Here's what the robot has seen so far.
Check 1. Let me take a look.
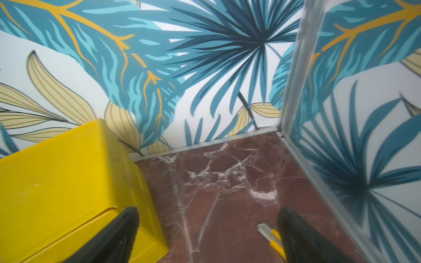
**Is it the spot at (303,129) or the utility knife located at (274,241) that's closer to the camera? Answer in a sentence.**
Pretty sure it's the utility knife located at (274,241).

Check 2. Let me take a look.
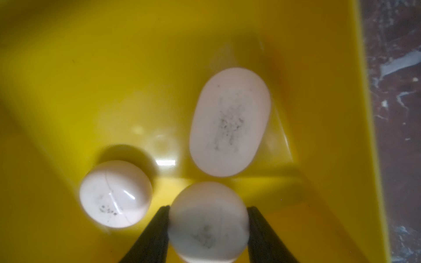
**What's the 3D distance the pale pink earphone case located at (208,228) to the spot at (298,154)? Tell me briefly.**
Somewhere around 76 mm.

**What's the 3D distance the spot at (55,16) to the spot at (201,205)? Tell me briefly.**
About 138 mm apart.

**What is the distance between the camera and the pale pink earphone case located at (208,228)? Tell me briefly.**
Maybe 82 mm.

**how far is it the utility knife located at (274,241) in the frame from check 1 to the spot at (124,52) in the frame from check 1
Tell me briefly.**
Straight line: 505 mm.

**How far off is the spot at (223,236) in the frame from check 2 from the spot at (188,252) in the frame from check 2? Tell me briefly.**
Around 21 mm.

